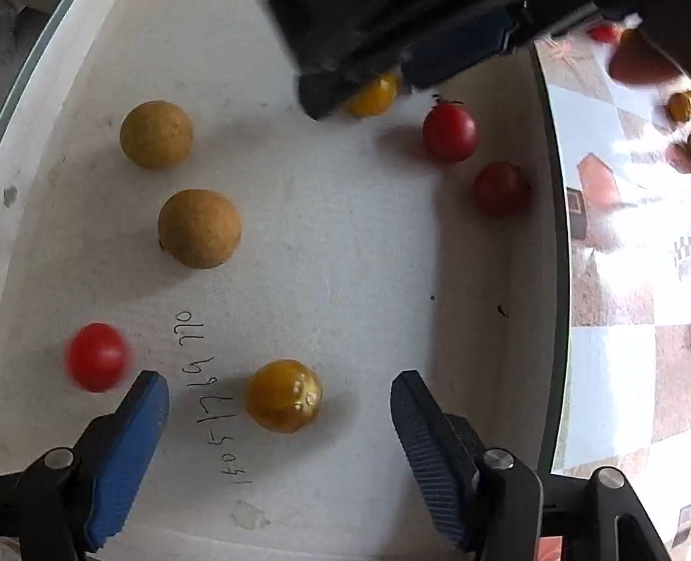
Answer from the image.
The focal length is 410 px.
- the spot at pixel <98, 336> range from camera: 0.11m
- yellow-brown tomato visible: 1
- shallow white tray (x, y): <56, 96>
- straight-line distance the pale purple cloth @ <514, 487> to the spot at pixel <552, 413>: pale purple cloth not found
